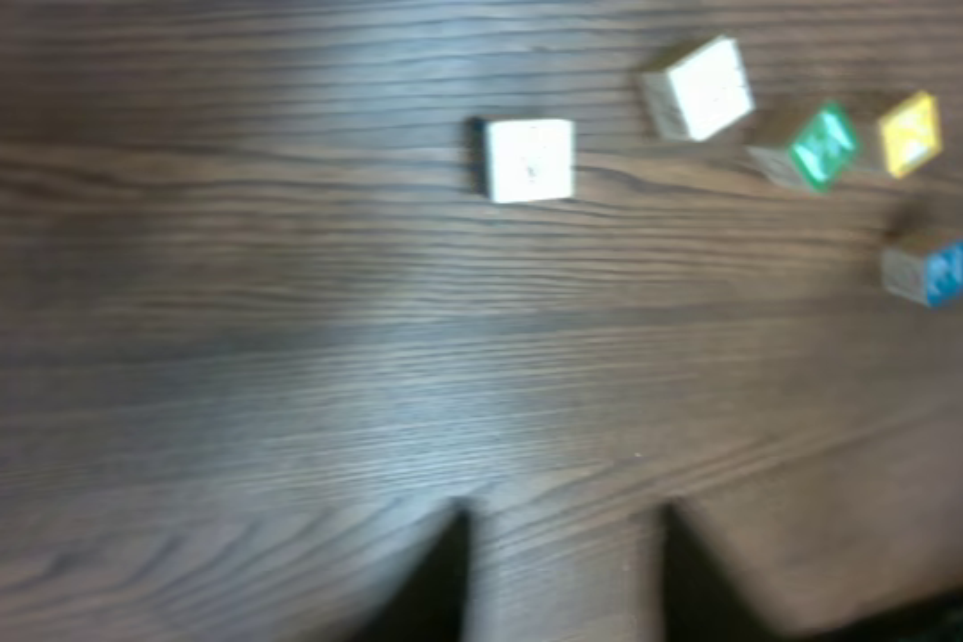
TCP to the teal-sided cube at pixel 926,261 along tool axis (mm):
223
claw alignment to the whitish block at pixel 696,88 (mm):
right 55, up 55
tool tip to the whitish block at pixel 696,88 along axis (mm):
172
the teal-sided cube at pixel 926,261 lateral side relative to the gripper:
right
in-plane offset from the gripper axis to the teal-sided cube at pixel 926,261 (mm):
right 199, down 35
